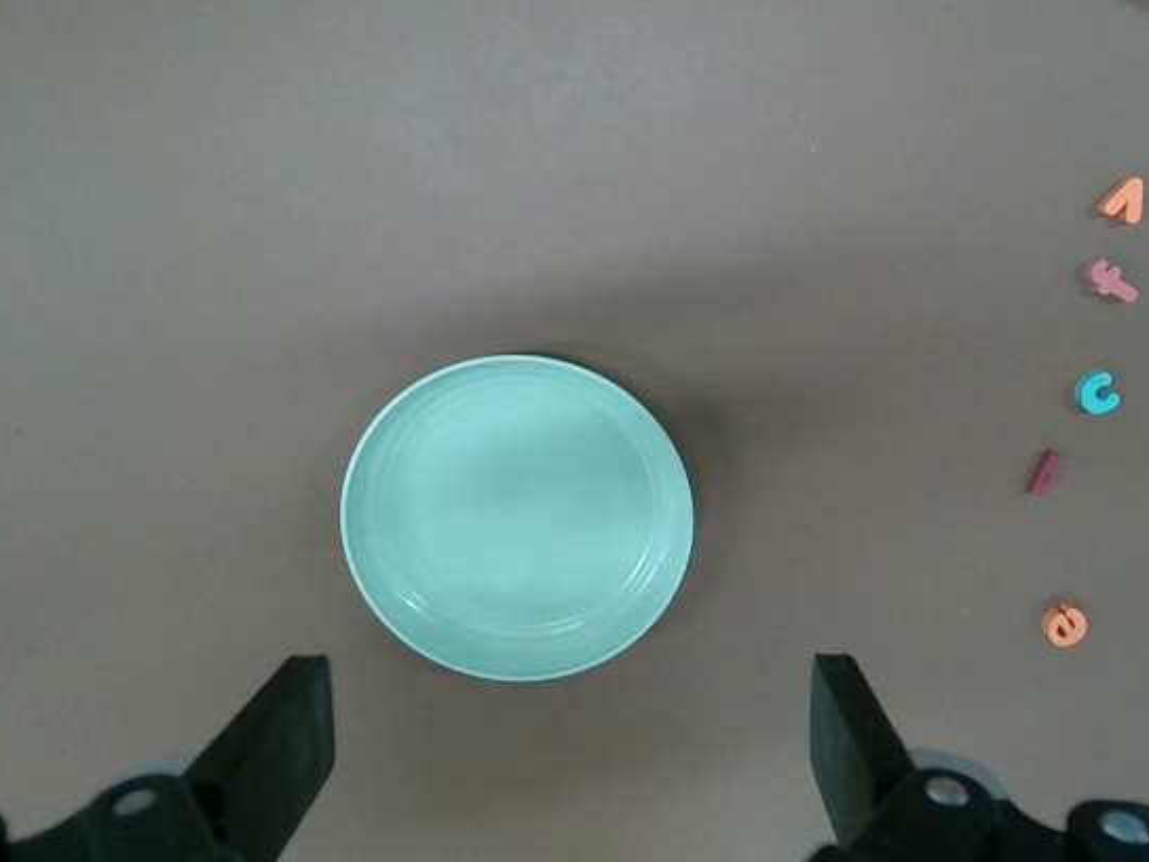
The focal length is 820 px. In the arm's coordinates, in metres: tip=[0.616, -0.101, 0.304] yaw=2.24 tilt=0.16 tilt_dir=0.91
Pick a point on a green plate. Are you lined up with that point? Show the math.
Green plate: at (516, 516)
Going straight down, the gripper lands at: (585, 341)
Gap right in the picture ≈ -0.044 m
Gap up in the picture ≈ -0.102 m
Picture right, in the arm's axes = (cos(yaw), sin(yaw)) = (cos(2.24), sin(2.24)) = (-0.620, 0.784)
Picture up, in the arm's axes = (-sin(yaw), cos(yaw)) = (-0.784, -0.620)
Move = gap right * picture right + gap up * picture up = -0.044 * (-0.620, 0.784) + (-0.102) * (-0.784, -0.620) = (0.107, 0.029) m
New position = tip + move = (0.616, -0.101) + (0.107, 0.029) = (0.723, -0.072) m
Length of the move = sqrt(0.107^2 + 0.029^2) = 0.111 m
Lined up (within 0.02 m)? 0.111 >= 0.02, so no
